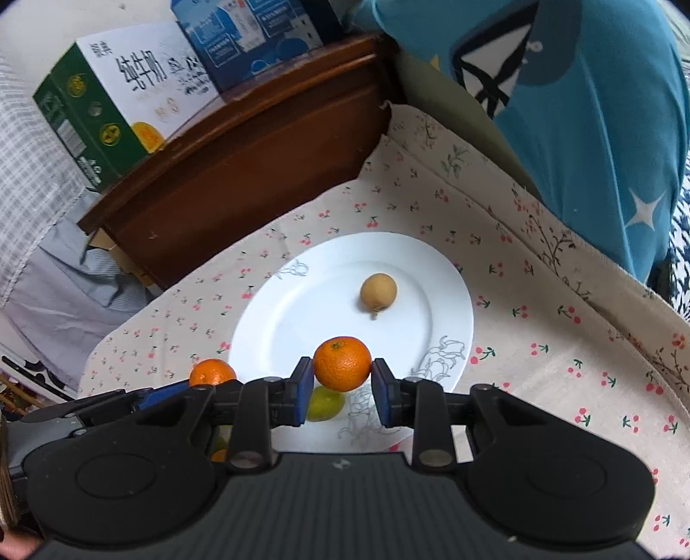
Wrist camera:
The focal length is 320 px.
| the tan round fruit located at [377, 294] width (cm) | 3.0 |
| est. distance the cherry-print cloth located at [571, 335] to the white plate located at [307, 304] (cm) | 21.8 |
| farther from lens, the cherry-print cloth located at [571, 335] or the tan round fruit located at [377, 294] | tan round fruit |
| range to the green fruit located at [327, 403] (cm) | 20.0 |
